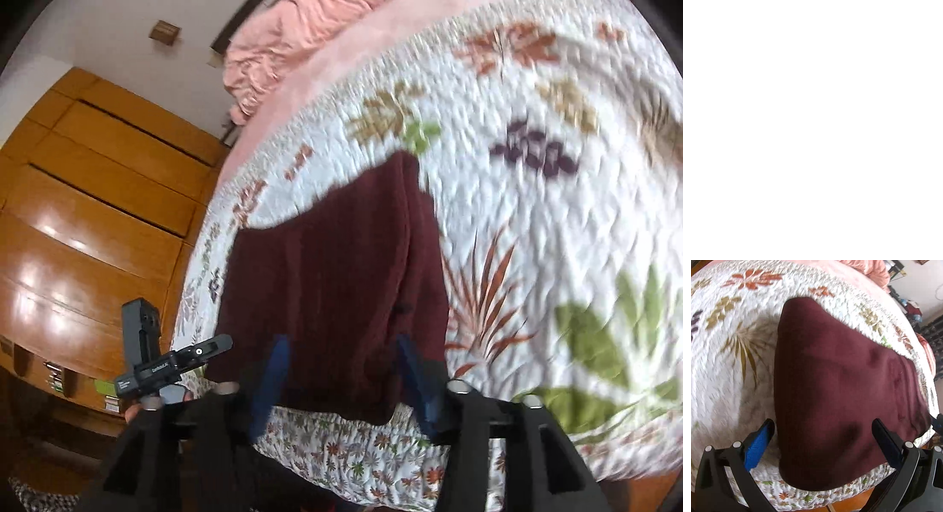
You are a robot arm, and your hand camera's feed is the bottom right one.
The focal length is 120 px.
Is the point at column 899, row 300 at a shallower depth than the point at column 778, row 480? No
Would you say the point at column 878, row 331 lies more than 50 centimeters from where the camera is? No
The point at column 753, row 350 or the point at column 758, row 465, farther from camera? The point at column 753, row 350
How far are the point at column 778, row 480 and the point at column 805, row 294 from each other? 36.1 centimeters
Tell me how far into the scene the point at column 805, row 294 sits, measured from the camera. 22.7 centimeters
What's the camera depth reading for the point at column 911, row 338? 52.8 centimeters
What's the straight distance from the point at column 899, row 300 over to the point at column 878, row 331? 181.0 centimeters
